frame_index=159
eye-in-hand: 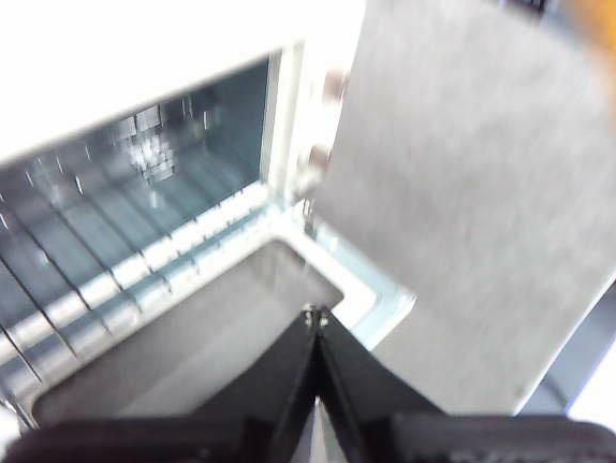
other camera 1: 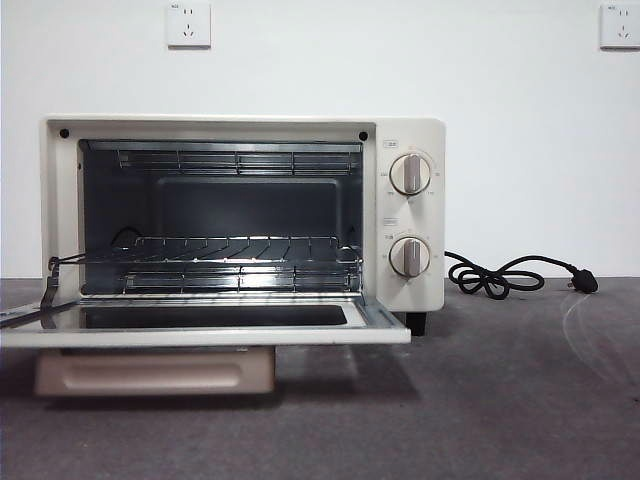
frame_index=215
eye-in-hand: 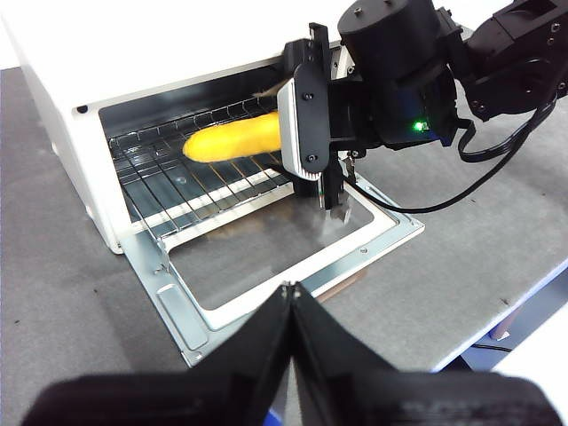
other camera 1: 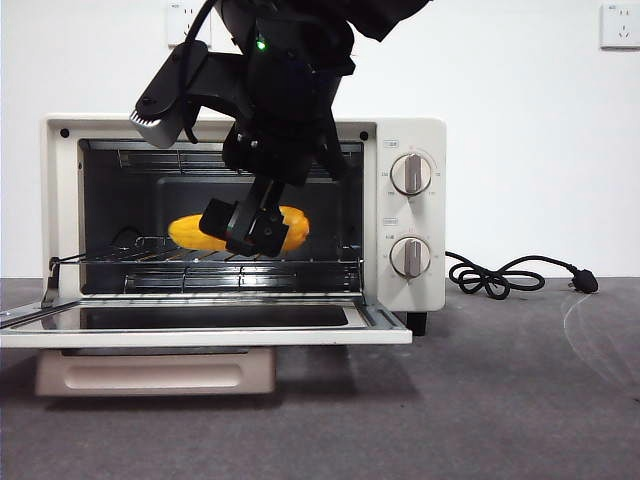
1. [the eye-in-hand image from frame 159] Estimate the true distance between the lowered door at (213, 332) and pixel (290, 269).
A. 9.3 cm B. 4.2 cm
A
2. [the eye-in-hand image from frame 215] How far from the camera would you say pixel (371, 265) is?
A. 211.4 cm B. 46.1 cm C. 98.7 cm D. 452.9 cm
B
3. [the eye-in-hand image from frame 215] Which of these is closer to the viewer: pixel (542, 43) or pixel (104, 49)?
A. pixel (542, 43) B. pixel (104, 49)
A
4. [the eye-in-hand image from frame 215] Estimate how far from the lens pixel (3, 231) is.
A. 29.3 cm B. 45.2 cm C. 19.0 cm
B
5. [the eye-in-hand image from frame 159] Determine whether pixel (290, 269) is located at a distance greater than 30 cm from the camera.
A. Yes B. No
A
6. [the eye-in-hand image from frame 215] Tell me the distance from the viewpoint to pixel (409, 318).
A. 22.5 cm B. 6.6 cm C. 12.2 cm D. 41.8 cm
D
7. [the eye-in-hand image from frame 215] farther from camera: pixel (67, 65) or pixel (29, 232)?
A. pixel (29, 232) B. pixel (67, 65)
A
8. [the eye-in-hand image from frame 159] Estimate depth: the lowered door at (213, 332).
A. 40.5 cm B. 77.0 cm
A
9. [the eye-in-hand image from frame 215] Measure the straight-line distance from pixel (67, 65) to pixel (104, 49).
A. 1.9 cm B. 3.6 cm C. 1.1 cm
B
